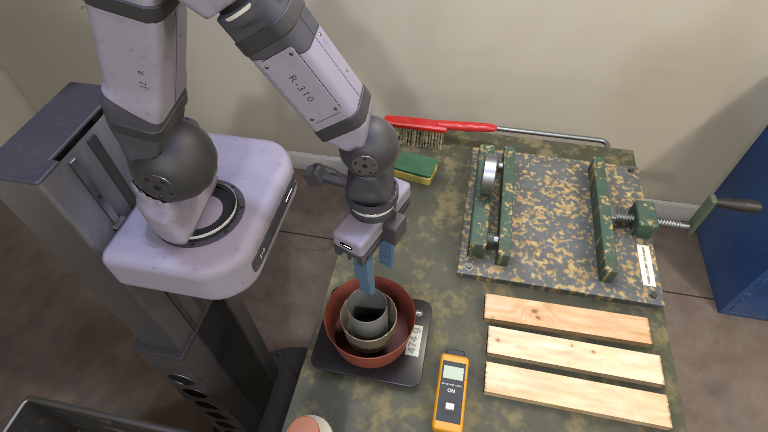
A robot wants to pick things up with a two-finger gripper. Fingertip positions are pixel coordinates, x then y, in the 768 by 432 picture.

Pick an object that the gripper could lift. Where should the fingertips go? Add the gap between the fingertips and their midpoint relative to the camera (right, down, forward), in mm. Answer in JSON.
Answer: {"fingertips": [[373, 352], [377, 376]], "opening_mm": 42, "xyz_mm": [-15, 250, 785]}

